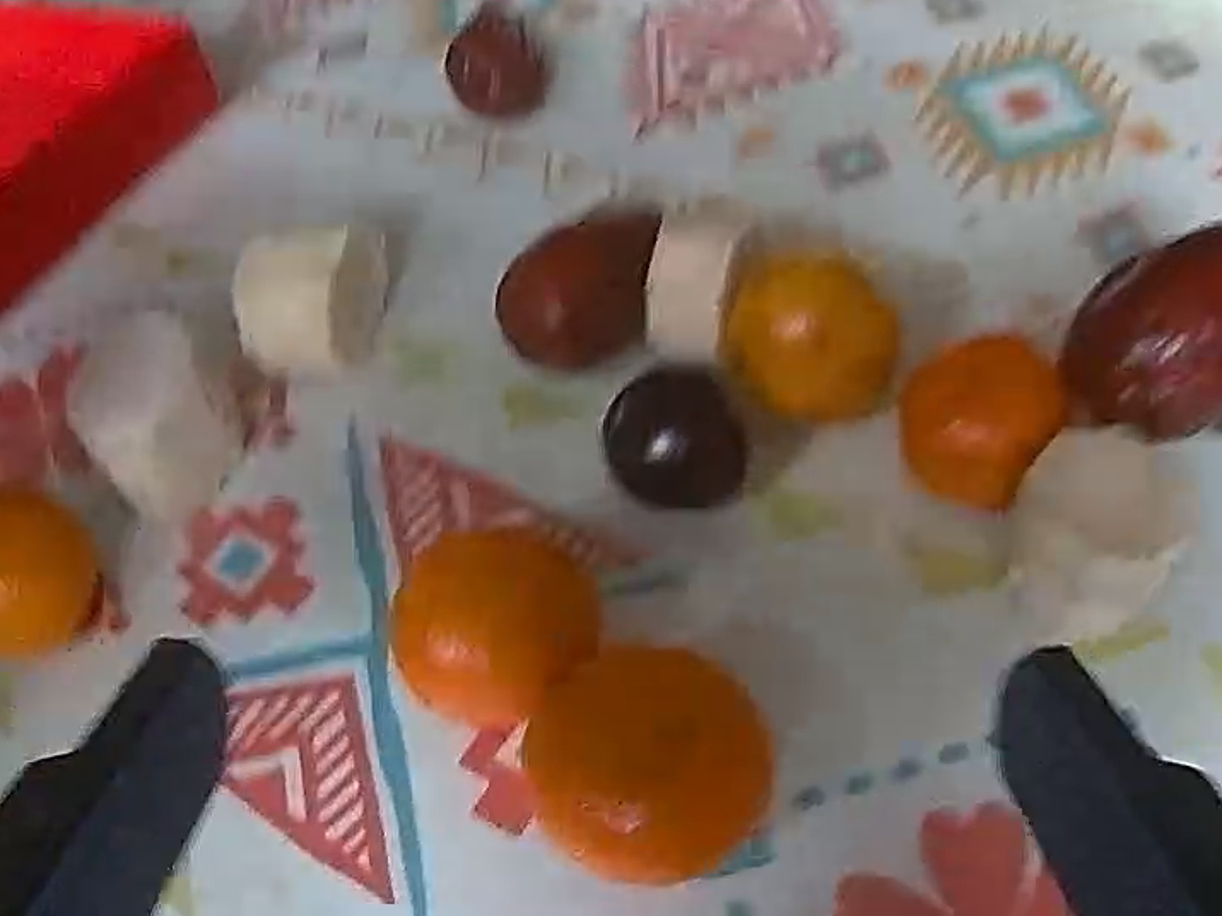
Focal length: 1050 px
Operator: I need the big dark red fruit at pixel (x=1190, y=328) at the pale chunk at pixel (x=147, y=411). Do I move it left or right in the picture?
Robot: left
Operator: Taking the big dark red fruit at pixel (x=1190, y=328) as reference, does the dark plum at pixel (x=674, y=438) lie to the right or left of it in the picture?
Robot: left
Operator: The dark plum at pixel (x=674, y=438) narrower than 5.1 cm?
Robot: yes
